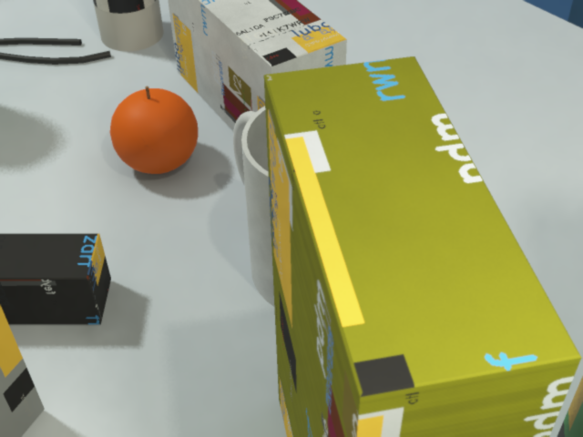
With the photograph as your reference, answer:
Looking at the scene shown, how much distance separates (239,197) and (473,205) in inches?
14.10

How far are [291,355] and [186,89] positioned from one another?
39.4 cm

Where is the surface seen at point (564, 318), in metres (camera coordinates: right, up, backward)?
(0.177, -0.065, -0.514)

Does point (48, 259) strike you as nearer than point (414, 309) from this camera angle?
No

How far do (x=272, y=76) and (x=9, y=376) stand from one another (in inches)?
9.19

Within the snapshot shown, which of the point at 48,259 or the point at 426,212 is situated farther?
the point at 48,259

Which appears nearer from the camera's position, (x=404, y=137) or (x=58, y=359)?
(x=404, y=137)

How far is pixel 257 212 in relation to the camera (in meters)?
0.47

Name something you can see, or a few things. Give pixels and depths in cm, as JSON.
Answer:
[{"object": "box", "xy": [398, 269], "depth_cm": 23.7}]

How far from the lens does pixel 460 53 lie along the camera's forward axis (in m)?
0.74

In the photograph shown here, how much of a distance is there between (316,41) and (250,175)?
0.15 metres

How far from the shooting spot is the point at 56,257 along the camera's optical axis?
495 millimetres

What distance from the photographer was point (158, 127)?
22.77 inches

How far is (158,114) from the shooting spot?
0.58 m

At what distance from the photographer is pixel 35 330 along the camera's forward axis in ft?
1.68

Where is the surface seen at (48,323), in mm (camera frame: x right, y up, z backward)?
(-157, -68, -514)

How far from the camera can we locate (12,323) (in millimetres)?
514

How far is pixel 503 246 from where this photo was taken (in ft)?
0.80
